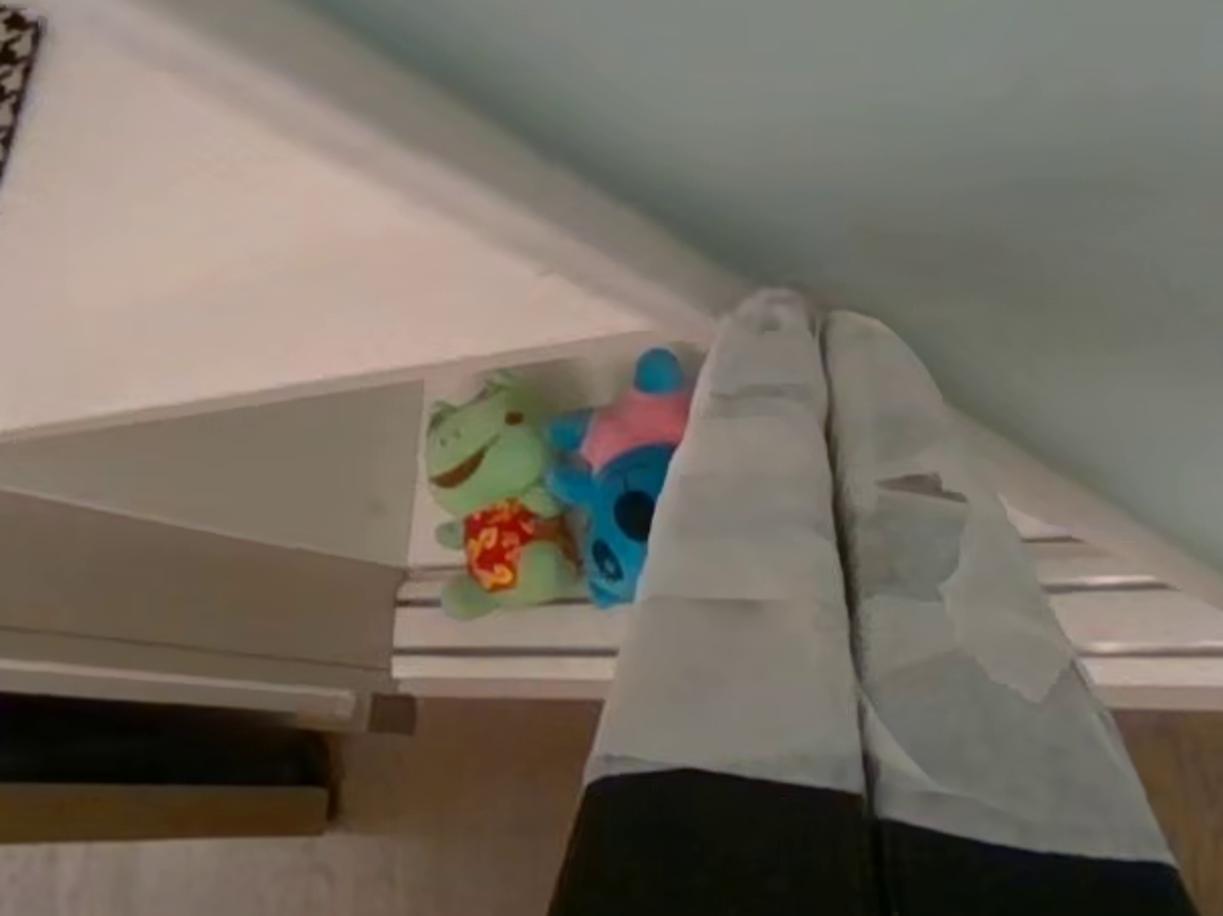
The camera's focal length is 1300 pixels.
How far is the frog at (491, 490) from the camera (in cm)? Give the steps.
Physical size ~ 16.7 cm
Endpoints: (472, 399), (516, 606)
Size in pixels = sqrt((516 - 472)**2 + (606 - 399)**2) = 212 px
Depth = focal length * physical size / size in pixels = 1300 * 16.7 / 212 = 102.4 cm
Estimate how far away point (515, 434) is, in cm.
100.8
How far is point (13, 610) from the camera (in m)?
0.861
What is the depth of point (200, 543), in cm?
98.1
